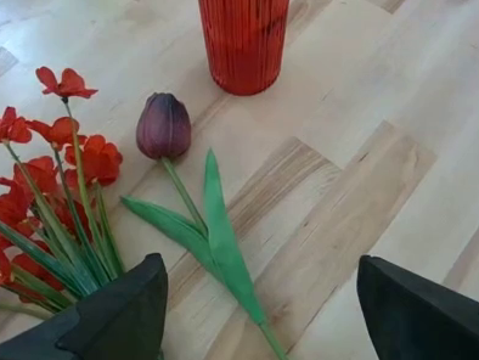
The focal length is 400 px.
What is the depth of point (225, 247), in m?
0.223
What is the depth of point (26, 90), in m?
0.289
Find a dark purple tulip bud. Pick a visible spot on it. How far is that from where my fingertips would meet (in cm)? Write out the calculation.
Where the fingertips would meet: at (265, 272), depth ~ 11.0 cm
Dark purple tulip bud: at (164, 130), depth ~ 24.3 cm
Ahead = object depth - fingertip depth = 24.3 - 11.0 = 13.3 cm
Right of the fingertips ~ -4.9 cm
Down from the fingertips ~ -6.4 cm
Straight-line distance = sqrt(ahead**2 + right**2 + down**2) = sqrt(13.3**2 + (-4.9)**2 + (-6.4)**2) = 15.6 cm
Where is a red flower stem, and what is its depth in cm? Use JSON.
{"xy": [18, 309], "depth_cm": 23.8}
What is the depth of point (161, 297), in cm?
9.8
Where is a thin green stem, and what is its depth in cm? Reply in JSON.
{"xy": [167, 162], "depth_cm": 25.2}
